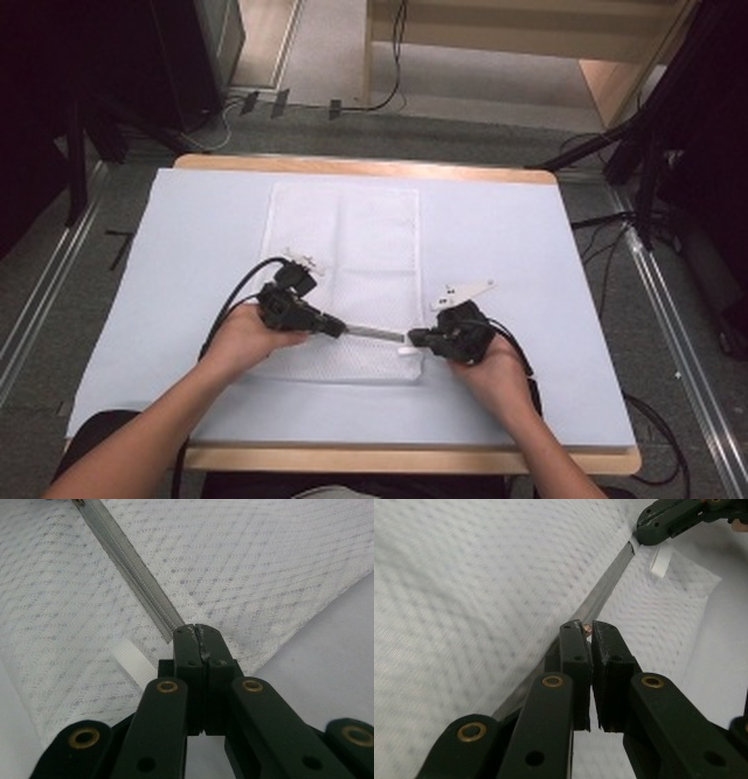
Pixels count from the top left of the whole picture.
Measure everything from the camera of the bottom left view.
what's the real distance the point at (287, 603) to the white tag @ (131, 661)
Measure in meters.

They're about 0.073 meters apart.

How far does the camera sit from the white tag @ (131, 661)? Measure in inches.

Its depth is about 3.9 inches.

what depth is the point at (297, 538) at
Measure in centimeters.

Roughly 13.3 centimeters.

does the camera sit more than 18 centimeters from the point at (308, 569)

No

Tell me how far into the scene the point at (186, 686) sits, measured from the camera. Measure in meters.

The depth is 0.069 meters.

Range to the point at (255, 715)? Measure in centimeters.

I'd say 5.9 centimeters.

